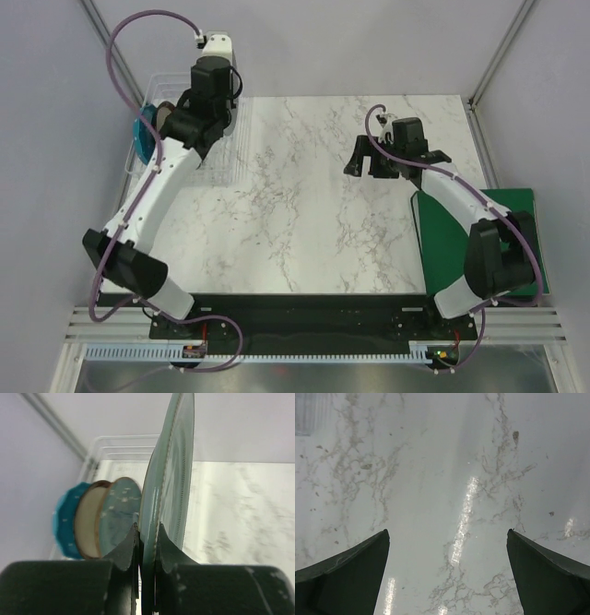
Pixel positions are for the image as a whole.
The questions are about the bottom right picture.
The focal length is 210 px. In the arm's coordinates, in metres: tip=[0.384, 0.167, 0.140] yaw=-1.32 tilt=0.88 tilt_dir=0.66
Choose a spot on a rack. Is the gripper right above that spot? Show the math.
Rack: at (299, 405)
Going straight down, the gripper lands at: (491, 516)
Gap right in the image ≈ -0.381 m
Gap up in the image ≈ 0.202 m
Image right, in the arm's axes = (cos(yaw), sin(yaw)) = (cos(-1.32), sin(-1.32)) = (0.248, -0.969)
Image up, in the arm's axes = (-sin(yaw), cos(yaw)) = (0.969, 0.248)
Move = gap right × image right + gap up × image up = -0.381 × (0.248, -0.969) + 0.202 × (0.969, 0.248) = (0.101, 0.419) m
Goal = tip + move = (0.384, 0.167) + (0.101, 0.419) = (0.485, 0.586) m
Length of the move = √(0.101² + 0.419²) = 0.431 m
Lined up (within 0.02 m)? 0.431 ≥ 0.02, so no
